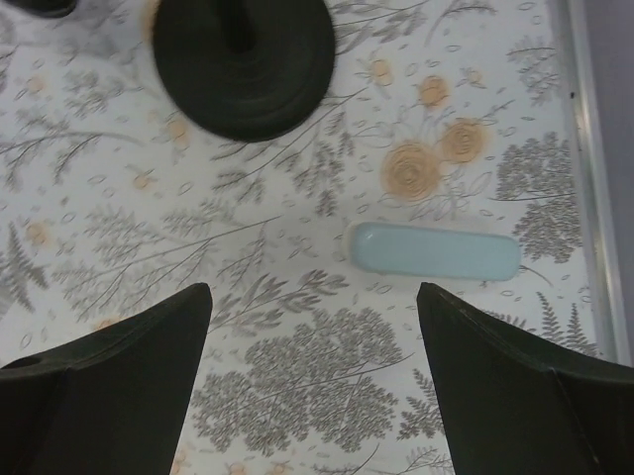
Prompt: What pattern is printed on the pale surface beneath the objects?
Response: Flowers and leafy sprigs

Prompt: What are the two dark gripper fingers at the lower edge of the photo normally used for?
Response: They are normally used for grasping and holding objects.

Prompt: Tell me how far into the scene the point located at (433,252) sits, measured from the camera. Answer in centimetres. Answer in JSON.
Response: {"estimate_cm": 22.1}

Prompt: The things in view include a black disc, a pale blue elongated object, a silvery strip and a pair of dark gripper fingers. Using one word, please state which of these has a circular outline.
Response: Disc

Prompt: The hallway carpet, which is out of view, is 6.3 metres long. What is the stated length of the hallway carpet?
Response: 6.3 metres

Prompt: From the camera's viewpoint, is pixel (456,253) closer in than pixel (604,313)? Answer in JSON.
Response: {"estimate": true}

